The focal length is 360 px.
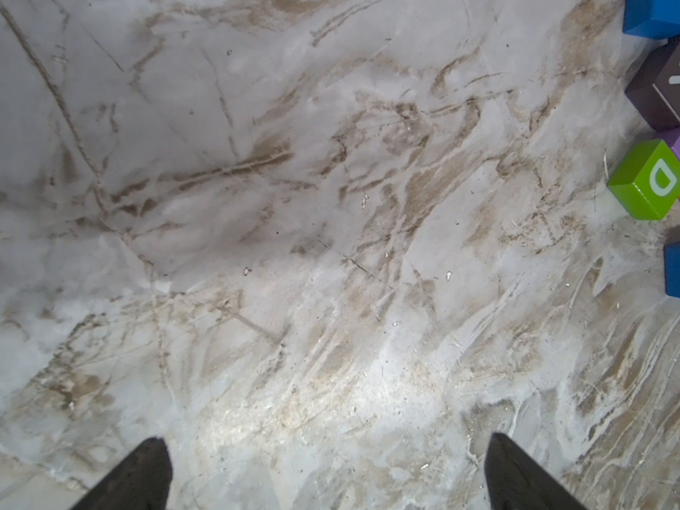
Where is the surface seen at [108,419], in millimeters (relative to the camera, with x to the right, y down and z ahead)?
(-102, 68, 155)

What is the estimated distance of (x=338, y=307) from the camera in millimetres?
175

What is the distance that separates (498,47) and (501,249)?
0.096 meters

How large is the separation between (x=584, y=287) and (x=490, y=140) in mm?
99

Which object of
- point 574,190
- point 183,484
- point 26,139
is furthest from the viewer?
point 574,190

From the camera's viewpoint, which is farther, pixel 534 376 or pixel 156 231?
pixel 534 376

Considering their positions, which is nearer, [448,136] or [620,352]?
[448,136]

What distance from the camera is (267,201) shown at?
161mm

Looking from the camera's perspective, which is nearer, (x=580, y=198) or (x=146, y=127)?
(x=146, y=127)

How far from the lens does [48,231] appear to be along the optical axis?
141mm

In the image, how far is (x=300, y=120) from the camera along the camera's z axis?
0.529 feet

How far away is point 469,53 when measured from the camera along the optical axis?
0.583ft

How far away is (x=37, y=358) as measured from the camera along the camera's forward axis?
0.476 ft

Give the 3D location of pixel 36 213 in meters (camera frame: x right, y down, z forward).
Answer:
(-0.122, -0.016, 0.139)

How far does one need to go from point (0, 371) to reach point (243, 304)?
9.9 cm

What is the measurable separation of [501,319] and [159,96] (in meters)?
0.195

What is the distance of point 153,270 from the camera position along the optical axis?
0.153 meters

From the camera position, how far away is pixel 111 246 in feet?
0.484

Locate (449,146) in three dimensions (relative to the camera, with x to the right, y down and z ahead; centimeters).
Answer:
(5.4, -5.1, 18.1)

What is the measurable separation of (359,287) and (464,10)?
13.6 centimetres

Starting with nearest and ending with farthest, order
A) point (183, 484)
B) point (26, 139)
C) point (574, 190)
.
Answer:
point (26, 139)
point (183, 484)
point (574, 190)

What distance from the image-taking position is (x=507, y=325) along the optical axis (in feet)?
0.659

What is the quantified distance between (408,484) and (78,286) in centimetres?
18.6
